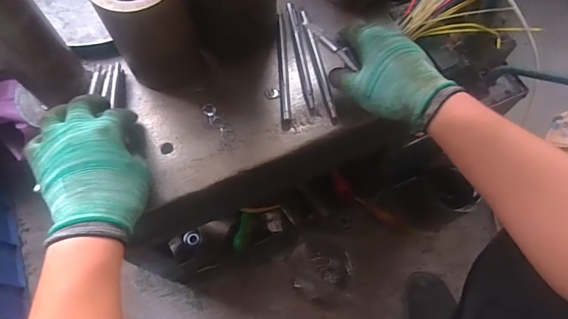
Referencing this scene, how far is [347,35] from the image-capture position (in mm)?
442

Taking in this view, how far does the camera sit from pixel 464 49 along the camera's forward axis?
0.631m

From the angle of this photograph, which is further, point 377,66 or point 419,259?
point 419,259

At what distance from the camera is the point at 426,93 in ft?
1.234

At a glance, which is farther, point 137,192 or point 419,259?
point 419,259

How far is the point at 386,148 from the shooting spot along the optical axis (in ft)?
2.908

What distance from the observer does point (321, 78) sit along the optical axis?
1.635 feet

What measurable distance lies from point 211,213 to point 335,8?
487 mm

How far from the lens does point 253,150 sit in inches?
18.17

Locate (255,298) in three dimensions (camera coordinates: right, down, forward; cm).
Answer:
(-5.8, 28.3, 79.9)

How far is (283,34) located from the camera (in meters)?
0.524

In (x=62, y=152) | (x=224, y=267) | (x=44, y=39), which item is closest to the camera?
(x=62, y=152)

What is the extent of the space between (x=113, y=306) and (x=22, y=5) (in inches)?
11.28

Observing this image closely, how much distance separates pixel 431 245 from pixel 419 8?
1.625 feet

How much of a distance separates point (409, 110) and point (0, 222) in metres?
0.796

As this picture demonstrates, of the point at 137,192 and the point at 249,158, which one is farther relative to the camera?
the point at 249,158

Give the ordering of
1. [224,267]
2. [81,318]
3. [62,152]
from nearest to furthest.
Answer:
1. [81,318]
2. [62,152]
3. [224,267]

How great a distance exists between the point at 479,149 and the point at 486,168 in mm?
20

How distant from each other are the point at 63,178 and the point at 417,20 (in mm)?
528

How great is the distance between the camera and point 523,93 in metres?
0.726

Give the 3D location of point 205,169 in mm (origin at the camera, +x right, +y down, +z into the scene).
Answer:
(-89, 12, 448)

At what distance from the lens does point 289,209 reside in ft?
2.759

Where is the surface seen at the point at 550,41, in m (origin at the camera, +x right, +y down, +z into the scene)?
(0.800, -0.356, 1.160)
